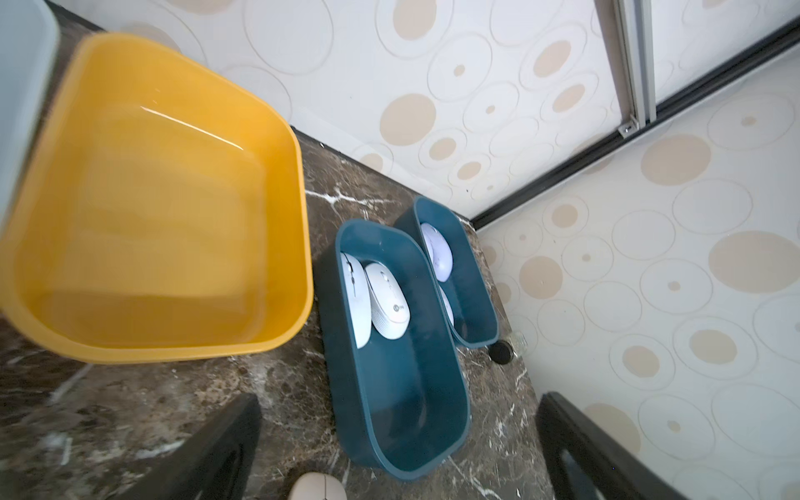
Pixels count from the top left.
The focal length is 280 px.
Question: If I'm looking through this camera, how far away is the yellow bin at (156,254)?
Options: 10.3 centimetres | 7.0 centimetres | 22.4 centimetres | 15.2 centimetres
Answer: 22.4 centimetres

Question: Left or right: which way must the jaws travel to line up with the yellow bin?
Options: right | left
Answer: left

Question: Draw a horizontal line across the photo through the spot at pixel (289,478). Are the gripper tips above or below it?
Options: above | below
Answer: above

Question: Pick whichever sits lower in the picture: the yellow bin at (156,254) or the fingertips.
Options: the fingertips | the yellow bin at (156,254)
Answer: the fingertips

